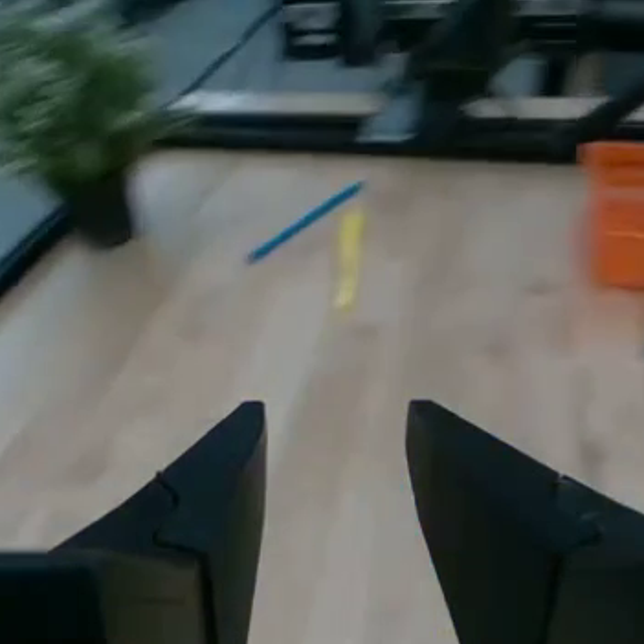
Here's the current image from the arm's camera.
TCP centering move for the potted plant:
left 18.2 centimetres, then up 5.1 centimetres
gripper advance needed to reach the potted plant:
39.2 centimetres
